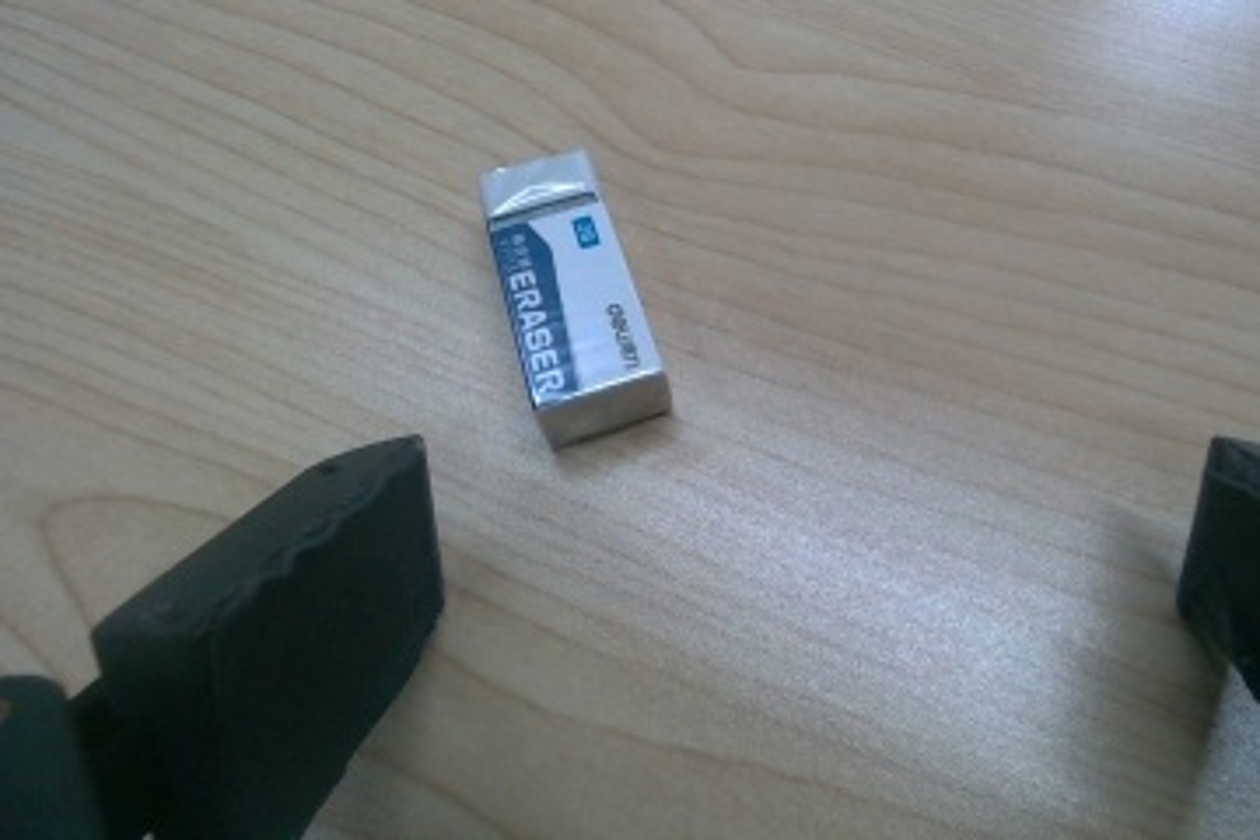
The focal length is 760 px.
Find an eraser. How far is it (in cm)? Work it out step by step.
Pixel: (579, 323)
Edge pixels: (508, 314), (628, 274)
Span in the image = sqrt((628 - 508)^2 + (314 - 274)^2) = 126 px
Physical span: about 1.7 cm
Distance from the camera = focal length * physical span / span in the image = 760 * 1.7 / 126 = 10.3 cm
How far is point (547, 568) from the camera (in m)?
0.099
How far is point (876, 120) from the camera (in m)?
0.135
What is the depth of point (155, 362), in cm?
11.3
